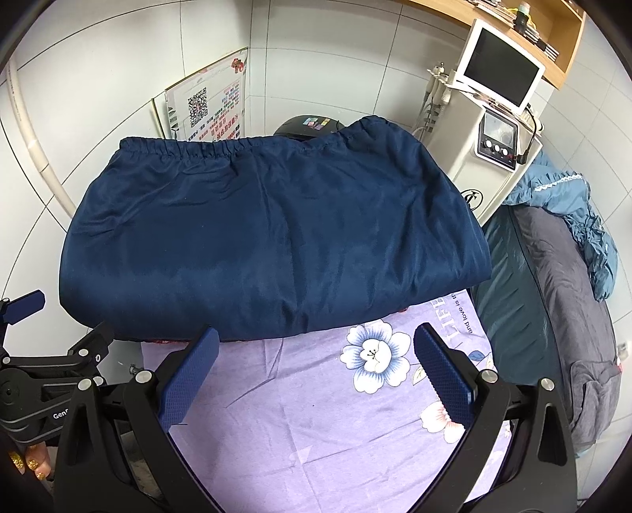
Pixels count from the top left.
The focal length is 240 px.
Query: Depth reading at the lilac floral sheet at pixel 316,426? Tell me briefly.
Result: About 320 millimetres from the camera.
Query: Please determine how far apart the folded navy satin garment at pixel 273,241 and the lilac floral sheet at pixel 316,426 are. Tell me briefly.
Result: roughly 303 millimetres
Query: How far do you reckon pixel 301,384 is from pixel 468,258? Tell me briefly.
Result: About 308 millimetres apart.
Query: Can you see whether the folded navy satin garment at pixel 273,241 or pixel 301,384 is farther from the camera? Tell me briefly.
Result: Pixel 301,384.
